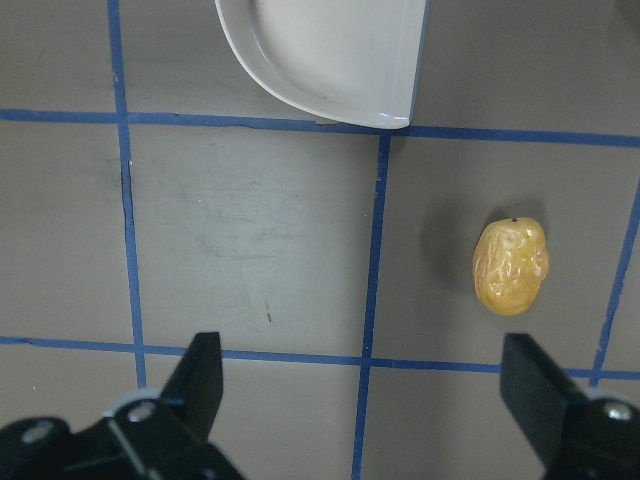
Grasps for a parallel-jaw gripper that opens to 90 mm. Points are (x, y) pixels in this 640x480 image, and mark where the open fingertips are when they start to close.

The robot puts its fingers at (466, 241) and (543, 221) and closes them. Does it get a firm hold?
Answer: Yes

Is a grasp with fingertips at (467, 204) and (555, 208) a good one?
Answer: No

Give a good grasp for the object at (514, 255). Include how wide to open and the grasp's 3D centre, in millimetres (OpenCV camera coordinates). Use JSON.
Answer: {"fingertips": [[463, 262], [550, 264]], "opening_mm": 83, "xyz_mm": [174, 24, 439]}

